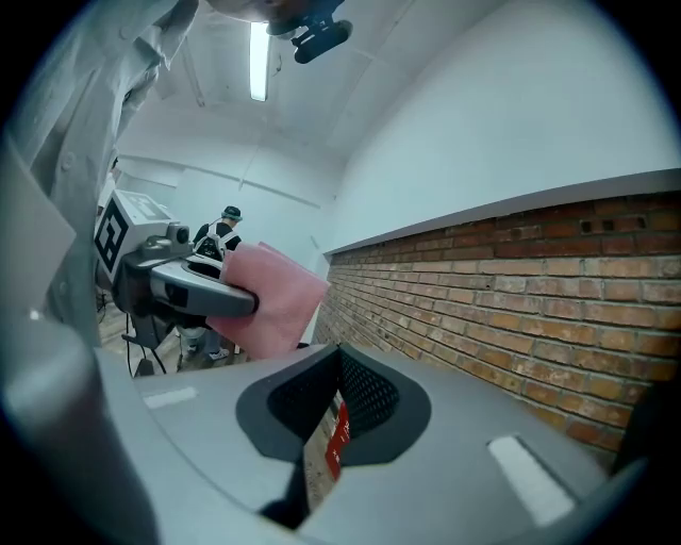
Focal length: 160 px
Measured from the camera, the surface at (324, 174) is 2.49m away.
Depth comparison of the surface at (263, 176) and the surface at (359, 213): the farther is the surface at (263, 176).
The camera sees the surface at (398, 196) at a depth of 0.89m.
